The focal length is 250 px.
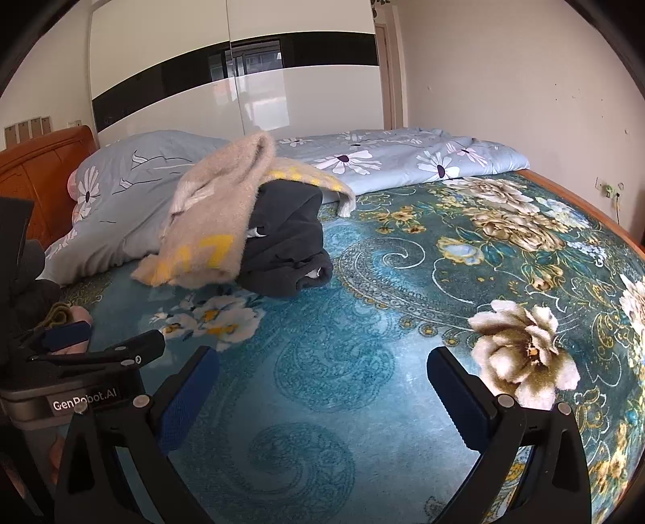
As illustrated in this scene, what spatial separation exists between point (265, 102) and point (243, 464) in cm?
165.8

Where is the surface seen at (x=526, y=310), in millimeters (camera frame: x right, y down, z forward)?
(263, 44, 236)

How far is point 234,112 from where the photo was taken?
1.208 meters

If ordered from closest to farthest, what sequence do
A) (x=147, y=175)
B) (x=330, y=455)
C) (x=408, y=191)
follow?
1. (x=330, y=455)
2. (x=408, y=191)
3. (x=147, y=175)

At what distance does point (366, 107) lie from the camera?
1.400 meters

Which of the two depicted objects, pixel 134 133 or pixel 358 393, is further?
pixel 134 133

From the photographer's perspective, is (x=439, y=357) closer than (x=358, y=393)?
Yes

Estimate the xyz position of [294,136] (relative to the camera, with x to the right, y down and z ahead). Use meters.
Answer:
(-0.178, -0.894, 1.407)

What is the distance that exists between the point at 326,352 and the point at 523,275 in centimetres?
31.4

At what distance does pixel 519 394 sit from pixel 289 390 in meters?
0.228

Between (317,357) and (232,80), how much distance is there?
160.9 cm

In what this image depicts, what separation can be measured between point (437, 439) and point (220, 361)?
0.766ft

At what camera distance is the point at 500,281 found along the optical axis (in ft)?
0.930

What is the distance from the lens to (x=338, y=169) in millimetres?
594

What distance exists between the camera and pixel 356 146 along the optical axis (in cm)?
81.5

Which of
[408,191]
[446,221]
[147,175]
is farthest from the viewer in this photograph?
[147,175]

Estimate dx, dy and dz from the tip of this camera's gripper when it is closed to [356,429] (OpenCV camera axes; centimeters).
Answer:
(2.8, 9.2, 4.8)

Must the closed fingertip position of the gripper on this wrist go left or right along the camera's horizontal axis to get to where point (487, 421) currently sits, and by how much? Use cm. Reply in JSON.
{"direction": "right", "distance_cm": 5.1}

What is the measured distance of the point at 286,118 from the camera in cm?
132.8

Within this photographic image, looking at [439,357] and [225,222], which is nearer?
[439,357]

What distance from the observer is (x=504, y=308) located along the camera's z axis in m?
0.248

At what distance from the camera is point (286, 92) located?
4.018 feet

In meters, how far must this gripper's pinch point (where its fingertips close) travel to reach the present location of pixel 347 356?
0.120

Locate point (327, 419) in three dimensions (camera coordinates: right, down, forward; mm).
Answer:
(4, 124, 189)

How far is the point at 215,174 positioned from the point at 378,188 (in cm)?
37.9

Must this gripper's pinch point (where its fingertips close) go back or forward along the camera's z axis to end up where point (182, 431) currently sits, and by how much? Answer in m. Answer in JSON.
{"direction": "back", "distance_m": 0.065}

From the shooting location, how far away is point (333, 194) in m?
0.526
